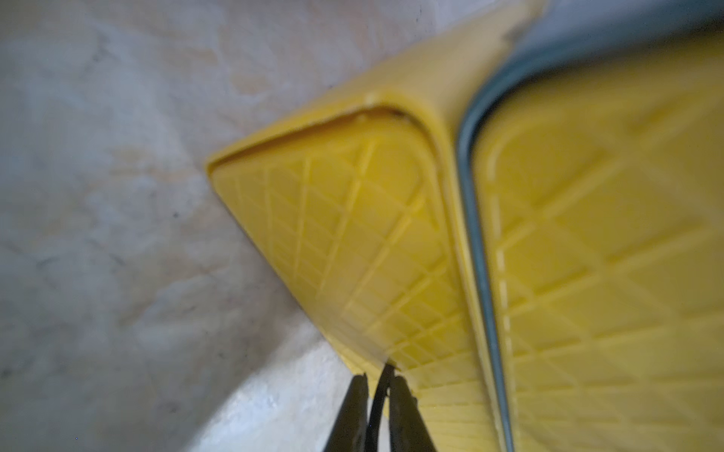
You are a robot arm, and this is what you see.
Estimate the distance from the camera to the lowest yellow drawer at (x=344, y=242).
5.7 cm.

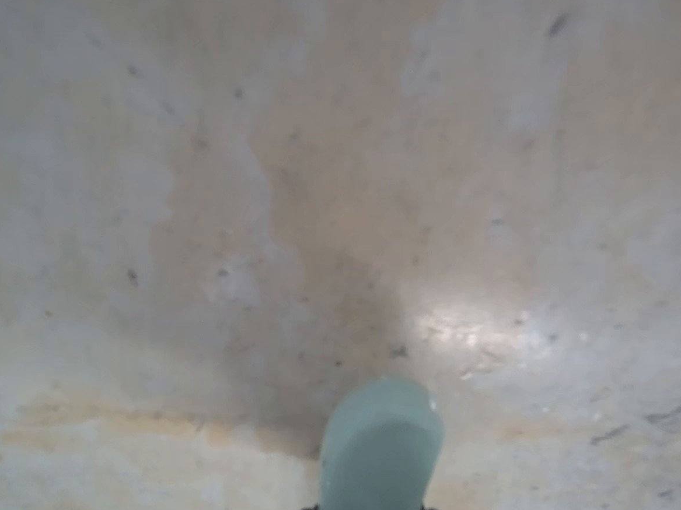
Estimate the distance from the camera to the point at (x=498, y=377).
9.0 cm.

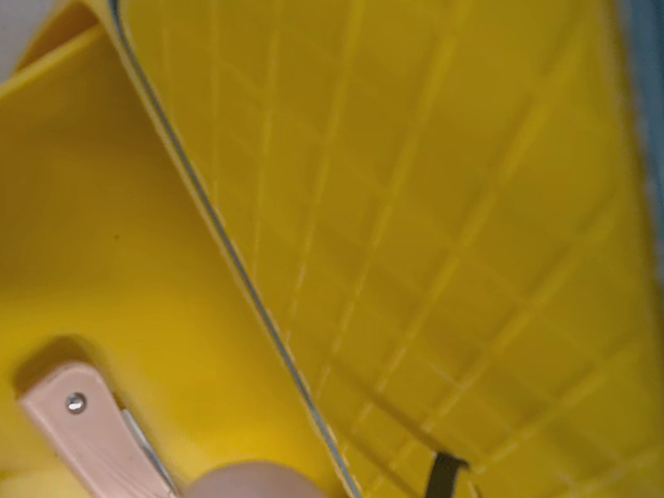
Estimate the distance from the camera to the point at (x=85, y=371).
15.3 cm.

